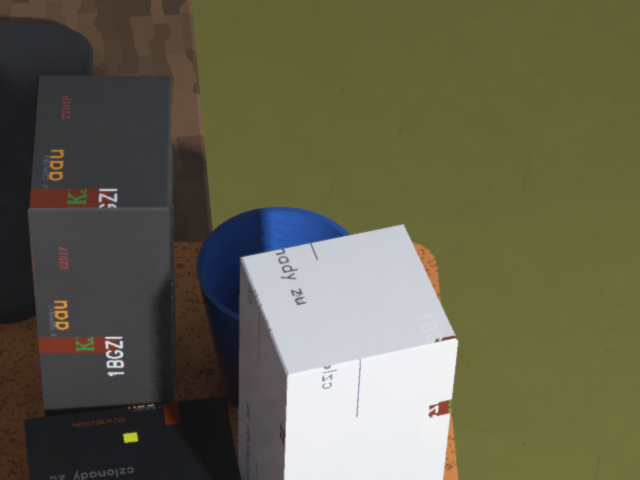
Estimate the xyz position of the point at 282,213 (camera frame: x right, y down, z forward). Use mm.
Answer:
(-18, -13, 1124)

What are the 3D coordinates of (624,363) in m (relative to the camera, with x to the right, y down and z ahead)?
(0.273, 0.111, 2.114)

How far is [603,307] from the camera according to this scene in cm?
216.1

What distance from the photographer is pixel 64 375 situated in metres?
1.055

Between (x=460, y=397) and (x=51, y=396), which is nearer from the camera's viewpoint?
(x=51, y=396)

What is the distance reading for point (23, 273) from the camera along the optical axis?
1.186 m

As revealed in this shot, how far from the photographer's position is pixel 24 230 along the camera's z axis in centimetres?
120.7

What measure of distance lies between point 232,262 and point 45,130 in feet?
0.498

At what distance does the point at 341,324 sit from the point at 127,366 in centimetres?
15.8

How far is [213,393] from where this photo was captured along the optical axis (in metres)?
1.148

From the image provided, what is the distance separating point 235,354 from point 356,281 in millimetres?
170

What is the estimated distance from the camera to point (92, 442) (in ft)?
3.448

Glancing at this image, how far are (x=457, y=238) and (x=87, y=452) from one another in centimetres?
119.6

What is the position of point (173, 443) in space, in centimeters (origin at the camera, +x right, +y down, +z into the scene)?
(-6.5, 9.1, 105.2)

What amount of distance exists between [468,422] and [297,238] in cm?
95.3

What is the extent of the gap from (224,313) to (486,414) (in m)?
1.015

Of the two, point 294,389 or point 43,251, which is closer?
point 294,389

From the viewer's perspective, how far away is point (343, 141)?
2.303m

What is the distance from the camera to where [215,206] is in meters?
2.236

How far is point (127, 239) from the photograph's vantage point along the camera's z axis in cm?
99.4

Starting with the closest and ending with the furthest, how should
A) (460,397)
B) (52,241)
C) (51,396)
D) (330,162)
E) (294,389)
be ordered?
(294,389) → (52,241) → (51,396) → (460,397) → (330,162)

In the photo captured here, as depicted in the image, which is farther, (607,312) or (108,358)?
(607,312)

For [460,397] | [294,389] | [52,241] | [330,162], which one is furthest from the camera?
[330,162]
